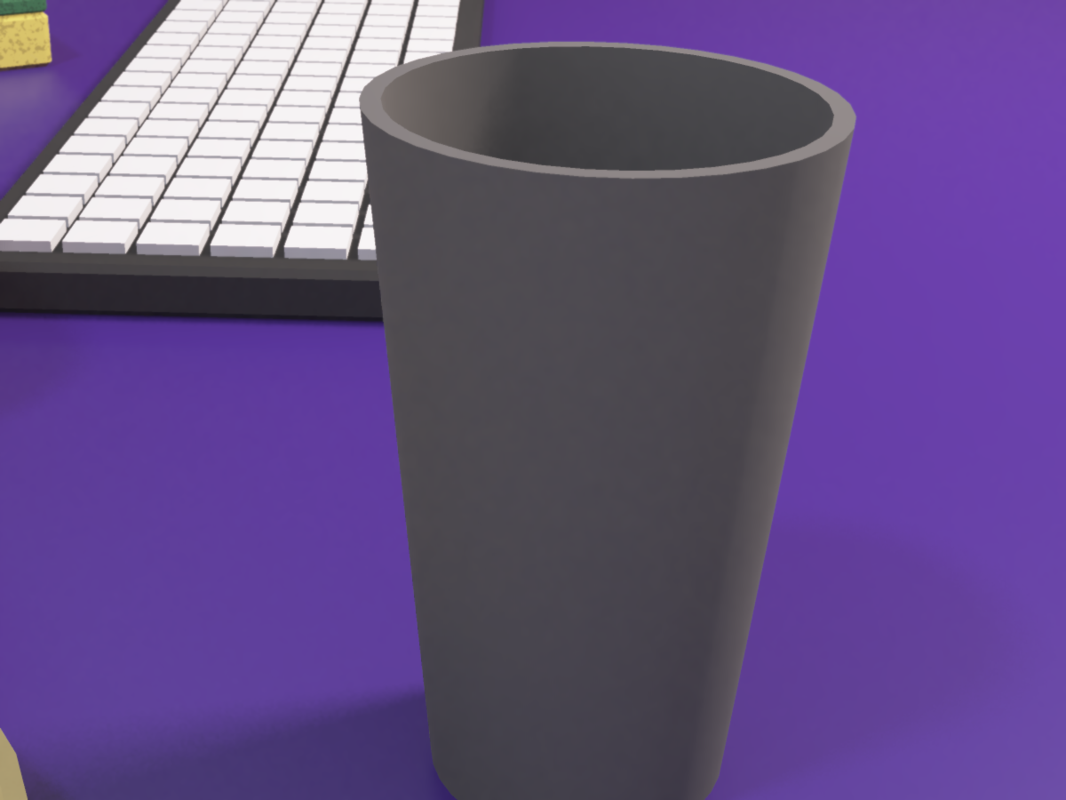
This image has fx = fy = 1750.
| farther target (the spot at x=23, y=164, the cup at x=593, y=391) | the spot at x=23, y=164 |
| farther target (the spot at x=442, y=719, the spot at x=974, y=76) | the spot at x=974, y=76 |
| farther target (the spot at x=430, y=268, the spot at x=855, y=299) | the spot at x=855, y=299 |
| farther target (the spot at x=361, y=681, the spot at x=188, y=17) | the spot at x=188, y=17 |
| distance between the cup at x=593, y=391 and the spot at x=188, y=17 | 49.4 centimeters |
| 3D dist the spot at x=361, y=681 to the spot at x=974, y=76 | 47.8 centimeters |
